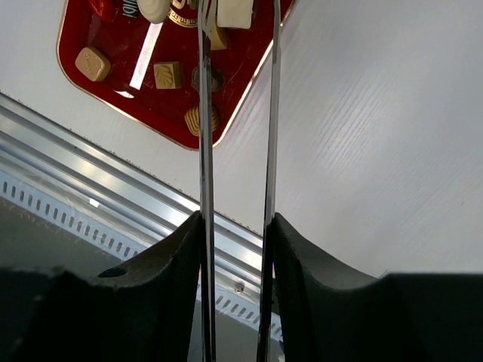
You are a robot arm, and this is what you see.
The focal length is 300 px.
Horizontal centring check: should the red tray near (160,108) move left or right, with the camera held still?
Right
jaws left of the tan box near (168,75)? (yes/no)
No
